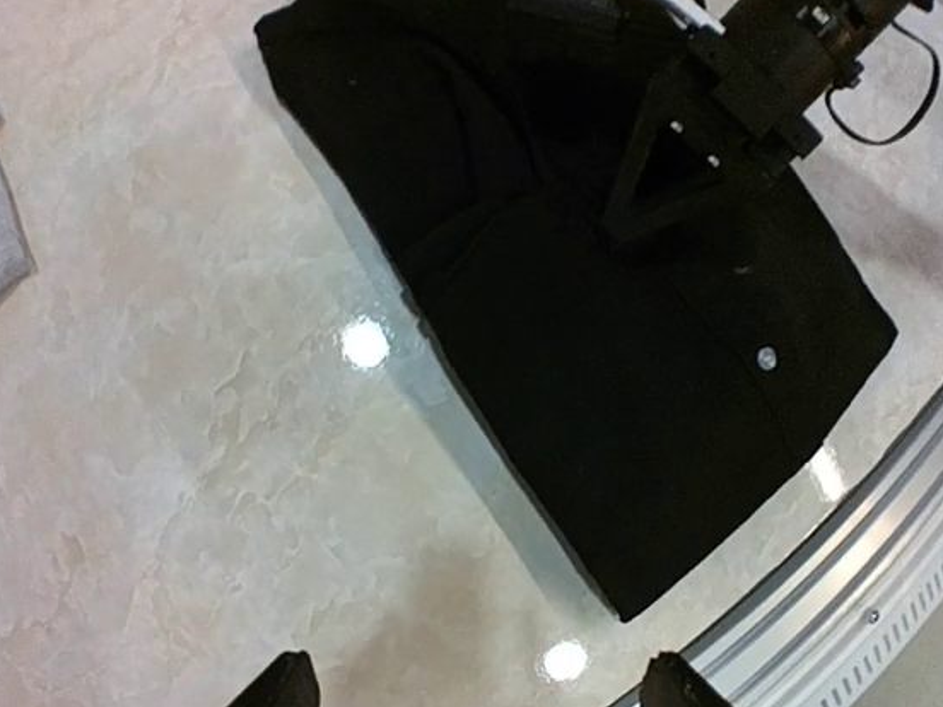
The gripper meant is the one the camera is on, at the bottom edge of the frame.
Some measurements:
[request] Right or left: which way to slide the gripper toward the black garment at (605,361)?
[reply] Right
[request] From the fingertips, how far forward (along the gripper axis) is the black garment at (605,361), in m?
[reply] ~0.19 m
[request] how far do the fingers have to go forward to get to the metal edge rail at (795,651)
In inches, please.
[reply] ~6 in
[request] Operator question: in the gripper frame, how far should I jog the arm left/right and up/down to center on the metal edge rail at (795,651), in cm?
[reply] 20 cm right, then 20 cm down
